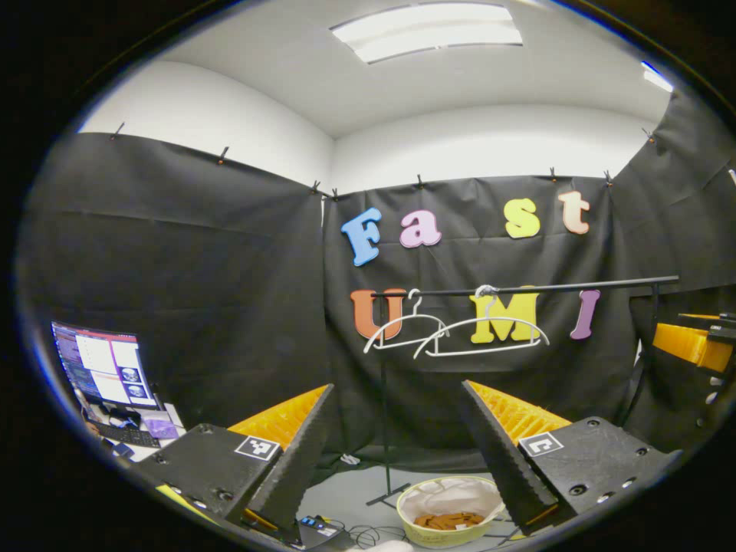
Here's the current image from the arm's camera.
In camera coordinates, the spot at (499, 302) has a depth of 0.945 m.
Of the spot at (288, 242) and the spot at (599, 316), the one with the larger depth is the spot at (288, 242).
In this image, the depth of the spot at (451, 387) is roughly 0.987 m.
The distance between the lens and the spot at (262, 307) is 1.027 m.
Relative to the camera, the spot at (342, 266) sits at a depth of 1.307 m.
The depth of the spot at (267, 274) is 1.073 m.
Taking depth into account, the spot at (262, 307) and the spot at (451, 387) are 0.949 m apart.
